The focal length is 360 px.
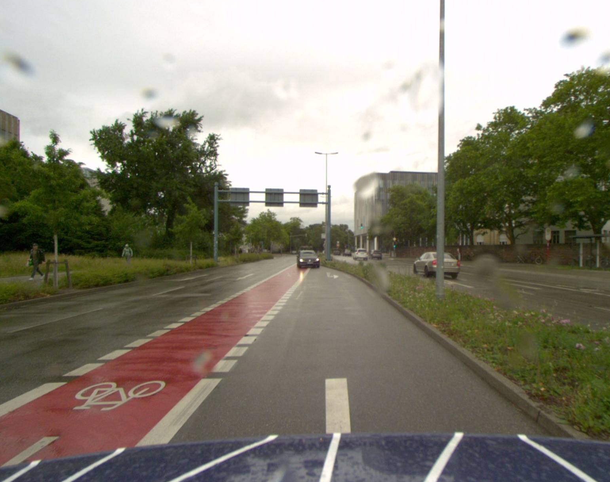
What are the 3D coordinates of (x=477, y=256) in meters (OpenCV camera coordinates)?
(23.57, 2.09, 46.94)

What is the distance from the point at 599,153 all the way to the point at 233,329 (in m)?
33.7

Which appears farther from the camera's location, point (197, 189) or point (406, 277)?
point (197, 189)

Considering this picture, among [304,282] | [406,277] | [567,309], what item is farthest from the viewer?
[304,282]

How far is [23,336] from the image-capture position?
8036 millimetres

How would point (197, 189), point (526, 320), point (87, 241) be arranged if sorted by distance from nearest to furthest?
point (526, 320), point (87, 241), point (197, 189)

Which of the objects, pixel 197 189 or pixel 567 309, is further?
pixel 197 189

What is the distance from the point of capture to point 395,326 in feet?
24.7

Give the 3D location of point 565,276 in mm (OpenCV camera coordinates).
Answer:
(16613, 2243, 21371)

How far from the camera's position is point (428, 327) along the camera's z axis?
6.76 meters

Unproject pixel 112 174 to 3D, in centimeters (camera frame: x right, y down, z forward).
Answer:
(-2002, -690, 4051)

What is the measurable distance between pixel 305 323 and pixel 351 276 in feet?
41.9

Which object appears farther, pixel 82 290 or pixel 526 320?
pixel 82 290

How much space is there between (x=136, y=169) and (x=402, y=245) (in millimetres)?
51346

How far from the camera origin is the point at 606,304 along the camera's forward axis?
10408mm

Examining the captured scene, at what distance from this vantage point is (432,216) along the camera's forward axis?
48.6 metres

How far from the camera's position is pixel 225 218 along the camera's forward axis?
5971 cm

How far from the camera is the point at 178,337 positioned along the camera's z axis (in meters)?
7.38

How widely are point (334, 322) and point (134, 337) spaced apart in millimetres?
4142

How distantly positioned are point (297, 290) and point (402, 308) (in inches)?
271

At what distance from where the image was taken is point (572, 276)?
20.8 m

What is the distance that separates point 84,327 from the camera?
8.75 metres

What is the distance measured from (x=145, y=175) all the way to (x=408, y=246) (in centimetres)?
4880
